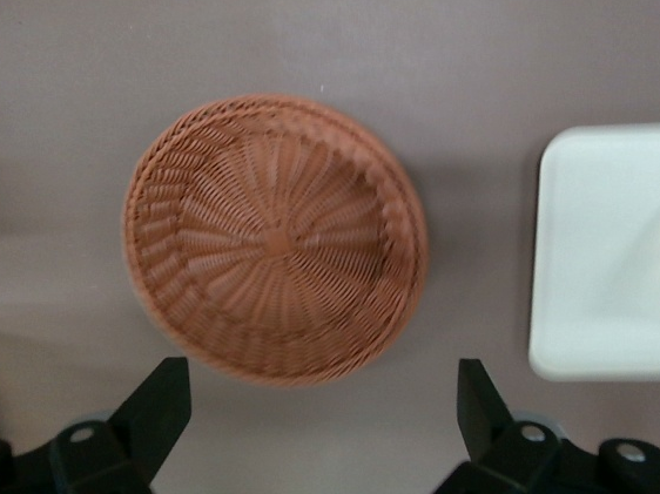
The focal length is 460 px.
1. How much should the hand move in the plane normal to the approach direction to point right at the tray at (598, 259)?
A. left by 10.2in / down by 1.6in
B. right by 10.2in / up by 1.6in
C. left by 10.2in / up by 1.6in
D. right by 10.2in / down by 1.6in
D
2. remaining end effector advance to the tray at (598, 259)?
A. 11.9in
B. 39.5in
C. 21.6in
A
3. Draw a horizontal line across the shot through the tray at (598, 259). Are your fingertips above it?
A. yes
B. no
B
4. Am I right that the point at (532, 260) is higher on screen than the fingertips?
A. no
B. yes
B
